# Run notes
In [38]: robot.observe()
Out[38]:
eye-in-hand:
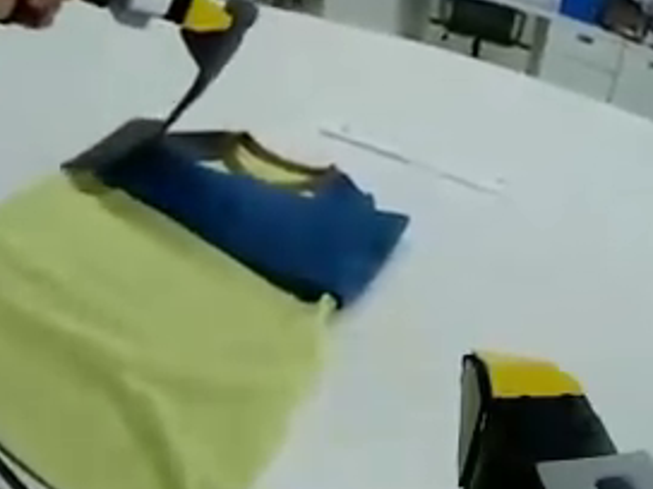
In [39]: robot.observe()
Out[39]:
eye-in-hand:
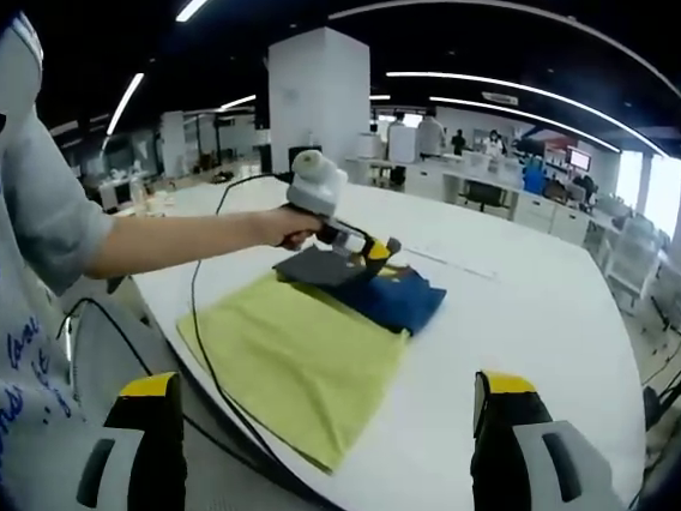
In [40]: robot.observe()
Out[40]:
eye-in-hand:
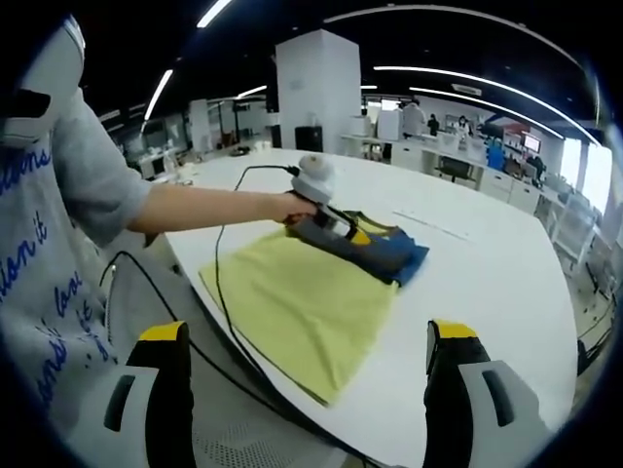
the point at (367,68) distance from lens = 154.2 in
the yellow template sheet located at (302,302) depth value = 13.3 in
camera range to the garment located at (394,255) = 16.3 in
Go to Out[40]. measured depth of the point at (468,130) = 146.6 in
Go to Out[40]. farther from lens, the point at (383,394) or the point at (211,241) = The point at (211,241)
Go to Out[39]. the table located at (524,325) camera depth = 15.3 in
